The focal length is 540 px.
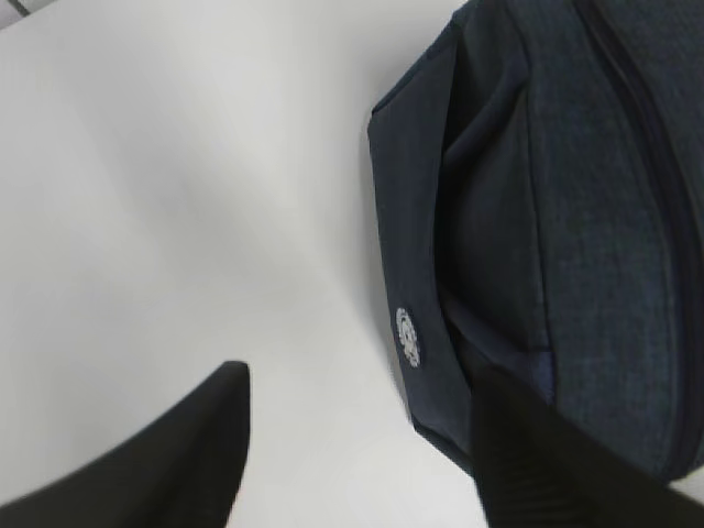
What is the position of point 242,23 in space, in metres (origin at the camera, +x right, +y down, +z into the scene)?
(-0.084, -0.173, 0.422)

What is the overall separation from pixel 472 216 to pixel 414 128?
8.3 centimetres

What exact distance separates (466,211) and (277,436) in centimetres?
22.0

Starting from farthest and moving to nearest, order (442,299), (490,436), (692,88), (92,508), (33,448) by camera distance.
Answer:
(33,448) > (442,299) > (692,88) > (490,436) > (92,508)

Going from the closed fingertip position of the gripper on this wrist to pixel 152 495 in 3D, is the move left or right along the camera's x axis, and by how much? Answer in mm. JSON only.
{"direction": "left", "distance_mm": 27}

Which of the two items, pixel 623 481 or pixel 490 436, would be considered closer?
pixel 623 481

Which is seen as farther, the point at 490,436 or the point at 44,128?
the point at 44,128

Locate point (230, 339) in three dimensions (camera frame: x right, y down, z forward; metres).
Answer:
(-0.085, 0.066, 0.382)

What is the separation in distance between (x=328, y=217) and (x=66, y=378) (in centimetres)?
21.3

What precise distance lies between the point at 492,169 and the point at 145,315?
10.78 inches

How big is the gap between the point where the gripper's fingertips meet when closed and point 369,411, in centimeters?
26.6

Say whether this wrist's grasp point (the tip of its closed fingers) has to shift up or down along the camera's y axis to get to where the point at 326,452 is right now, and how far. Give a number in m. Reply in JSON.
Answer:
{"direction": "down", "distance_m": 0.105}

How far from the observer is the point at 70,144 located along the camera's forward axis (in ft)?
1.328

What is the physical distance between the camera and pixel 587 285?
184mm

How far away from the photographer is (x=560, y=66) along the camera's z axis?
0.195 metres

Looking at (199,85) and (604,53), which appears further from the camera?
(199,85)

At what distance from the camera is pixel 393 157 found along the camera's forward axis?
0.336 meters

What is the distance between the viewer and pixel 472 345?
0.759 ft

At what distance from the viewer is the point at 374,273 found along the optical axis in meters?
0.388

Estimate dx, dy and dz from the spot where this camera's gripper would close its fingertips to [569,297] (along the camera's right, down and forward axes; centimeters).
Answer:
(7.1, -1.8, 6.5)

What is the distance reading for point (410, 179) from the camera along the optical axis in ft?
0.982

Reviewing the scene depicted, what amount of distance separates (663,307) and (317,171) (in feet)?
0.873

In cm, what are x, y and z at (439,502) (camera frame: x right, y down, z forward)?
(5.9, 17.1, 36.5)

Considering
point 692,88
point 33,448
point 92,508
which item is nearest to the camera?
point 92,508

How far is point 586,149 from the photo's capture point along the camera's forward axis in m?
0.187

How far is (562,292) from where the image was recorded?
18.5 centimetres

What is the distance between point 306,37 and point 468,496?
1.153 ft
